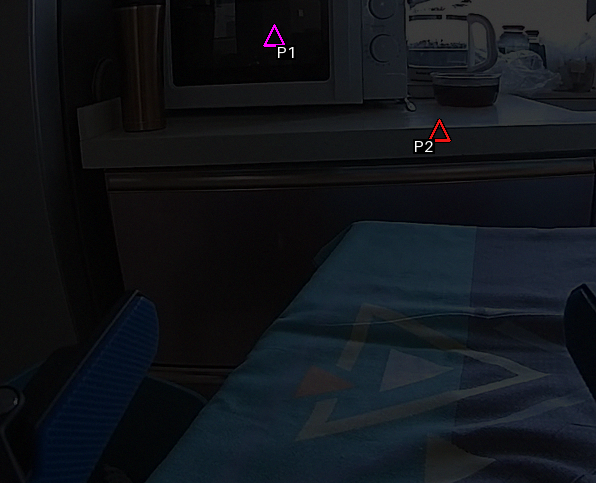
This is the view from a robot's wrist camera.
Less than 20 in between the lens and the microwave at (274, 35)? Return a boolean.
false
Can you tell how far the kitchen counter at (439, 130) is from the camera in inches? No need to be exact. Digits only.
26
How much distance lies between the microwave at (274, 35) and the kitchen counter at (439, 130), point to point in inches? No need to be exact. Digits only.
13
